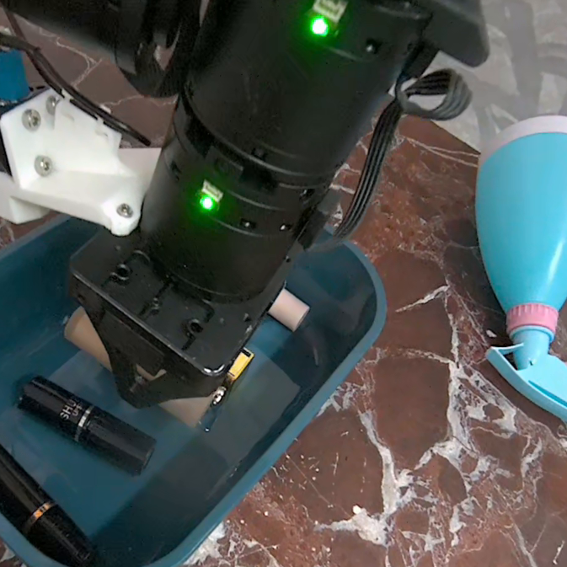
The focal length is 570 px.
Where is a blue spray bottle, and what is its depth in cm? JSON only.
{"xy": [538, 183], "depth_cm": 40.8}
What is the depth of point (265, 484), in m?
0.32
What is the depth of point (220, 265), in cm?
19.5
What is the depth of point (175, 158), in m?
0.18
